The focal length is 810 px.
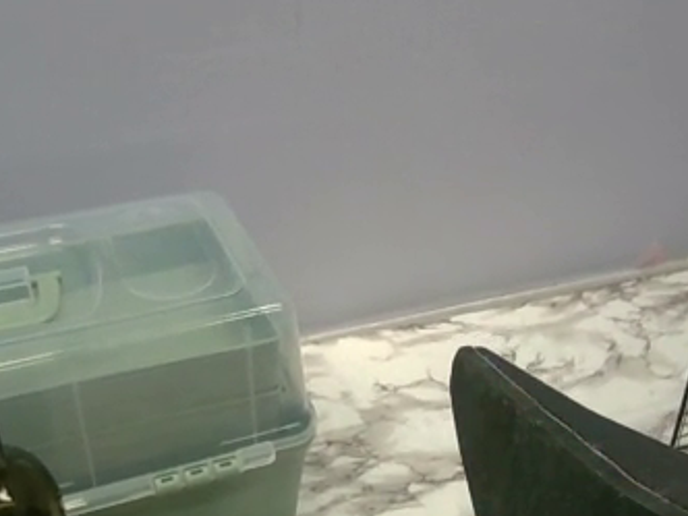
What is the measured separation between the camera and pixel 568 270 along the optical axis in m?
0.94

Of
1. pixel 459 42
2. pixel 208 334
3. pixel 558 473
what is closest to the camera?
pixel 558 473

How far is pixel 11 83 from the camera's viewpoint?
0.61 meters

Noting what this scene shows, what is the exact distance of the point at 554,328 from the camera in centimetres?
86.0

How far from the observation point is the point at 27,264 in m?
0.55

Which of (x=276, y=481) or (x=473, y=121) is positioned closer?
(x=276, y=481)

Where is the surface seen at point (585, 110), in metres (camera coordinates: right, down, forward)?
(0.238, -0.147, 0.841)

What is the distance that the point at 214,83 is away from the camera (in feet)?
2.23

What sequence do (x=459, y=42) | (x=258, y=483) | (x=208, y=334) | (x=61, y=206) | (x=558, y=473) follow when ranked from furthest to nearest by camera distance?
(x=459, y=42), (x=61, y=206), (x=258, y=483), (x=208, y=334), (x=558, y=473)

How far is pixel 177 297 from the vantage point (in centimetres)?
51.1

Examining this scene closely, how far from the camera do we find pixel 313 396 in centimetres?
75.6

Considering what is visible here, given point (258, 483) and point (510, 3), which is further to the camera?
point (510, 3)

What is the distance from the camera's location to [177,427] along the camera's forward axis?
0.52m

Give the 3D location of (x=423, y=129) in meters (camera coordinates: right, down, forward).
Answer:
(0.073, -0.121, 0.781)

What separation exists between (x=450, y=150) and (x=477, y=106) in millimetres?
48

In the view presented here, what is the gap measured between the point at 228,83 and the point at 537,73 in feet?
0.99

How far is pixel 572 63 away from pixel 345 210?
0.26 meters

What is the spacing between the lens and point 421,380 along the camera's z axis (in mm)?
783

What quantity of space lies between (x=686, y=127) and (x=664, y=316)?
201mm

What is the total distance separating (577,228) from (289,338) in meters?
0.49

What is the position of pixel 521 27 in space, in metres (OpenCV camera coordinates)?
(0.160, -0.211, 0.766)

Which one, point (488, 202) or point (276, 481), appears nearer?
point (276, 481)

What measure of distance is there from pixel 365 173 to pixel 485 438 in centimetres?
65.7
